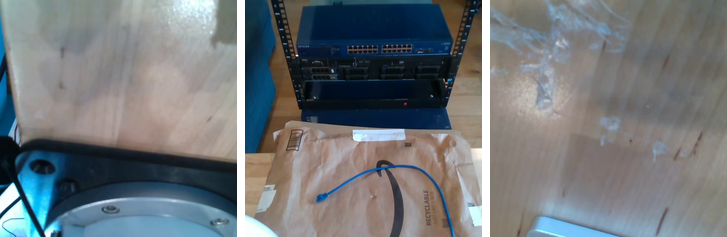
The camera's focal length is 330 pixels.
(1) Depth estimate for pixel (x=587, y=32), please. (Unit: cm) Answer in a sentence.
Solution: The depth is 10.4 cm.
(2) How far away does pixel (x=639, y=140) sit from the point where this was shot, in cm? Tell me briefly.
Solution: 12.0 cm.
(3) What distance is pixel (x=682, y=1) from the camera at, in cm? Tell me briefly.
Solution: About 9.6 cm from the camera.
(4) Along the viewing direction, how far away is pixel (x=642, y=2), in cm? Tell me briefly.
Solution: Roughly 9.8 cm.
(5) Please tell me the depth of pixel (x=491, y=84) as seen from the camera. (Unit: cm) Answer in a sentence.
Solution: I'd say 11.6 cm.
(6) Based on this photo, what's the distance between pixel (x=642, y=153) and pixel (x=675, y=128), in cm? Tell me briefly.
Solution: 1.6 cm or so.
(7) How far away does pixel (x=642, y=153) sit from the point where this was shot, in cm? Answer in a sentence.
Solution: It's 12.2 cm away.
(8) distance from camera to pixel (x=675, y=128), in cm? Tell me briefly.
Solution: Roughly 11.6 cm from the viewpoint.
